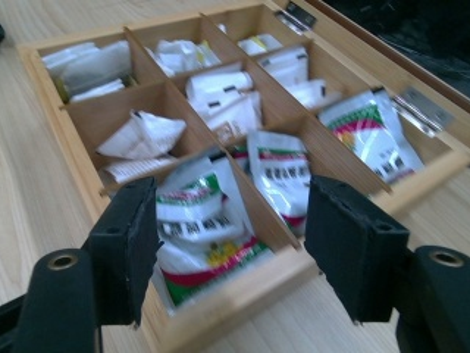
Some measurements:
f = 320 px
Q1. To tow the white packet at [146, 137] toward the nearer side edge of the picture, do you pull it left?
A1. yes

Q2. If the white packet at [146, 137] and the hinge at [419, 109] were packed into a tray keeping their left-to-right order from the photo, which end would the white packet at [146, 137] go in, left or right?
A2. left

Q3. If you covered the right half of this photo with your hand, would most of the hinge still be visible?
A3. no

